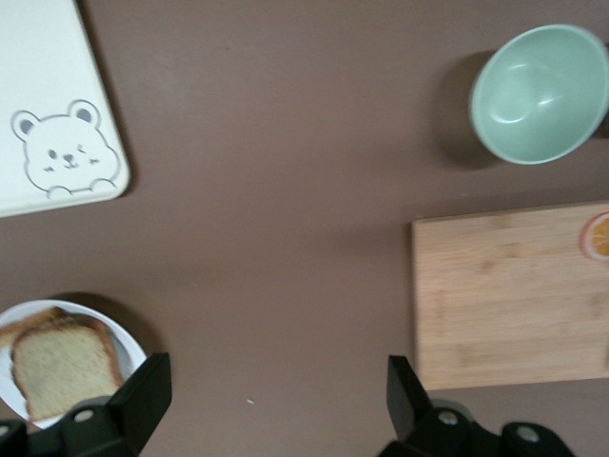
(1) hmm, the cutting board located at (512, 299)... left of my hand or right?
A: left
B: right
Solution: B
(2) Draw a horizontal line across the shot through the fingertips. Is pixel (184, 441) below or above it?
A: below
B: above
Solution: A
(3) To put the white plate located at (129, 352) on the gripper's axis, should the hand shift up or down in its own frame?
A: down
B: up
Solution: A
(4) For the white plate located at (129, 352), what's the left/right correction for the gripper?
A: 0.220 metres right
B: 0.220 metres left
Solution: B
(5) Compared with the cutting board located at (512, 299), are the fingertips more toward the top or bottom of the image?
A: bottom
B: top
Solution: A
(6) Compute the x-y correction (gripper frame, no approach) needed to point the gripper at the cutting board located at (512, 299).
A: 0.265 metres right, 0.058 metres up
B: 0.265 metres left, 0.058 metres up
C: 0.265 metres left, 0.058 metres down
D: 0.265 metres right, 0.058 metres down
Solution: D
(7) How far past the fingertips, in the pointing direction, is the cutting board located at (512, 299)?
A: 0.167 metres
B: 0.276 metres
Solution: B
